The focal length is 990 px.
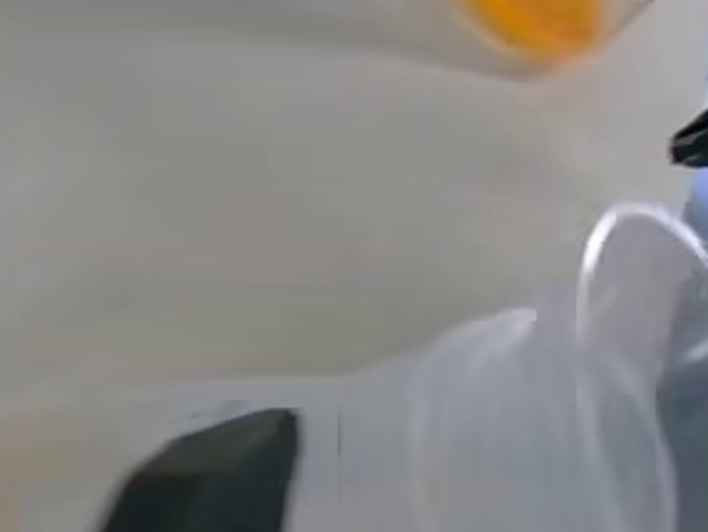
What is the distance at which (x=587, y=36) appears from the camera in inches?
14.28

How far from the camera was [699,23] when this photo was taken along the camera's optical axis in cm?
41.2

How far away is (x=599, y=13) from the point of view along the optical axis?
0.369m

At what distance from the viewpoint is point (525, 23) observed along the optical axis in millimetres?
341

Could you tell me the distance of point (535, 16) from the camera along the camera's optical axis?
1.126 ft

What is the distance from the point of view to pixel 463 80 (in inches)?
12.66

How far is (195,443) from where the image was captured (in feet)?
0.295

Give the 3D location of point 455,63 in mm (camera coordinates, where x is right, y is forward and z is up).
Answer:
(33, 323, 65)

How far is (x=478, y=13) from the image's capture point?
0.336 metres

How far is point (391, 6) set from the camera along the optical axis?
312 mm
